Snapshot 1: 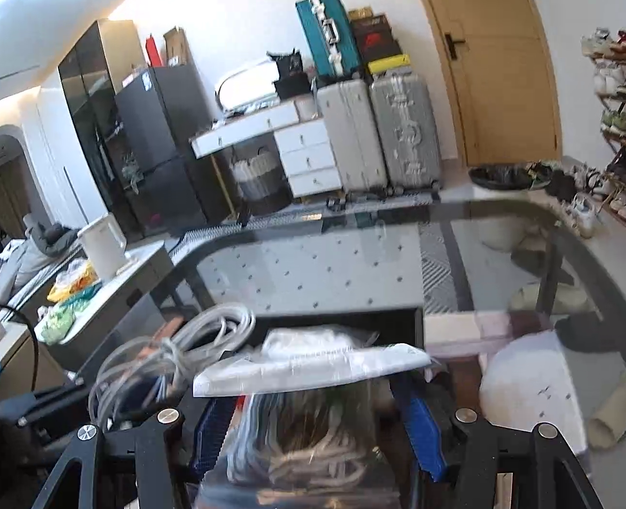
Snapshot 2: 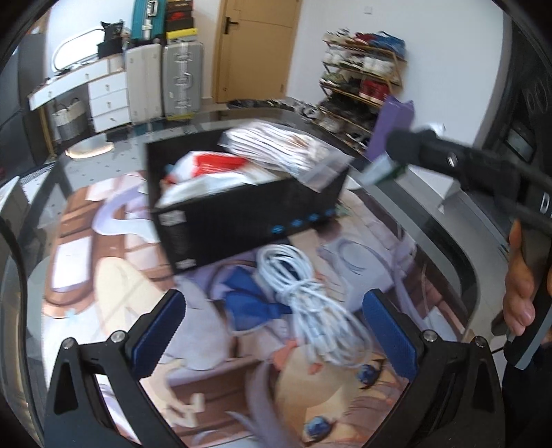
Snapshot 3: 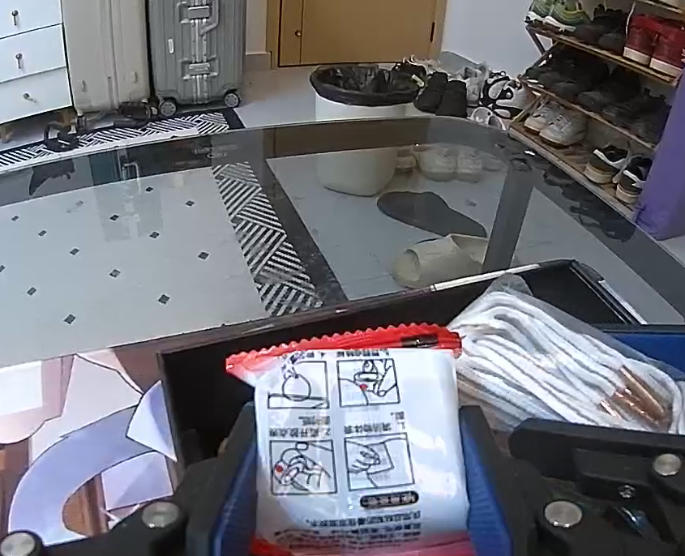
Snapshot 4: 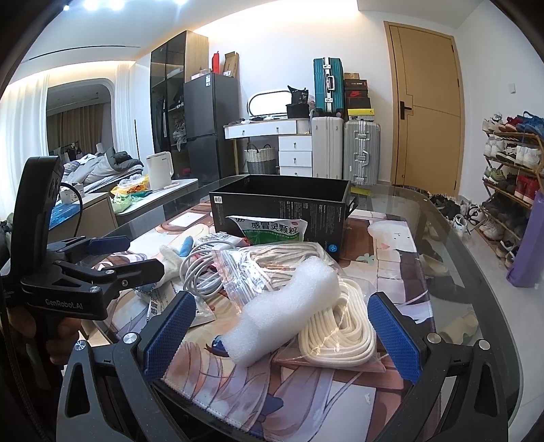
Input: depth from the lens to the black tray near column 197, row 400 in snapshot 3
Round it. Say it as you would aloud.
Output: sixteen centimetres
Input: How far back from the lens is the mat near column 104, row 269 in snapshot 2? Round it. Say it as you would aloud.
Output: fifteen centimetres
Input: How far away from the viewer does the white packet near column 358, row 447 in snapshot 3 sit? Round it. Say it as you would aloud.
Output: eleven centimetres
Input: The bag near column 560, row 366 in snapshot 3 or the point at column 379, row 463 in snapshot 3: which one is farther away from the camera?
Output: the bag near column 560, row 366 in snapshot 3
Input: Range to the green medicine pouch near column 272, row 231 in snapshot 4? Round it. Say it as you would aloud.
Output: twenty-three centimetres
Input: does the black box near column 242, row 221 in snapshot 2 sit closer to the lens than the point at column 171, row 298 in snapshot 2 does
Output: no
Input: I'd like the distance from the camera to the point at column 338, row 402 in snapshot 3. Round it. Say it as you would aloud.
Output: eleven centimetres
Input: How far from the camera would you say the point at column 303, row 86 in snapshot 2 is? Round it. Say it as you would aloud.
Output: two hundred two centimetres
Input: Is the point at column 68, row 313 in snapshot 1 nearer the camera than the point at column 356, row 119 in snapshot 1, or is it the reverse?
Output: the point at column 68, row 313 in snapshot 1
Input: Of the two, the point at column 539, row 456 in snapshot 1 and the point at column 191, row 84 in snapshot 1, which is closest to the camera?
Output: the point at column 539, row 456 in snapshot 1
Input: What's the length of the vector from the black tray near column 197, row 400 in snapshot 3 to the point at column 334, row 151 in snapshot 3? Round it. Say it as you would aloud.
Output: forty centimetres
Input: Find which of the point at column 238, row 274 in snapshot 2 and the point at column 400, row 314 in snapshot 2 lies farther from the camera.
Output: the point at column 238, row 274 in snapshot 2
